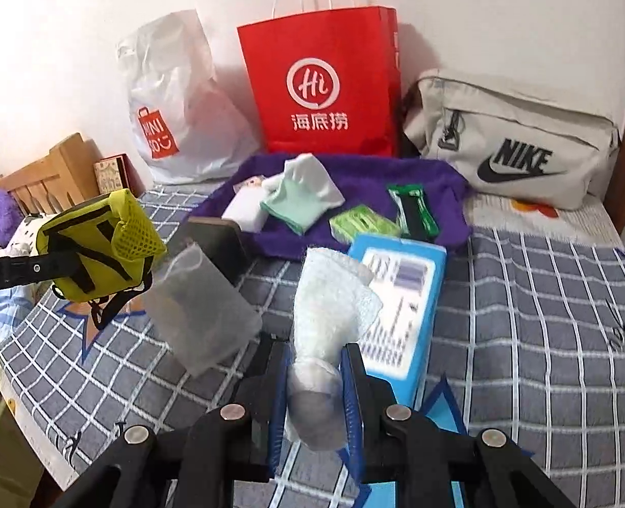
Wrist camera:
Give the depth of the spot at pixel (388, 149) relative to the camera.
47.1 centimetres

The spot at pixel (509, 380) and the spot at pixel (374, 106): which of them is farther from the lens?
The spot at pixel (374, 106)

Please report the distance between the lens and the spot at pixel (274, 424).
7.3 centimetres

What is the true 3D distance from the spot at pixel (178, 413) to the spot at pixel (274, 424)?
22.8 centimetres

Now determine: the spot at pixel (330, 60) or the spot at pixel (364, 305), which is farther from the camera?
The spot at pixel (330, 60)

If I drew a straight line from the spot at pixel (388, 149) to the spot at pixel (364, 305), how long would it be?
40.6 centimetres

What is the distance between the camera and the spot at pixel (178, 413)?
24.3 centimetres

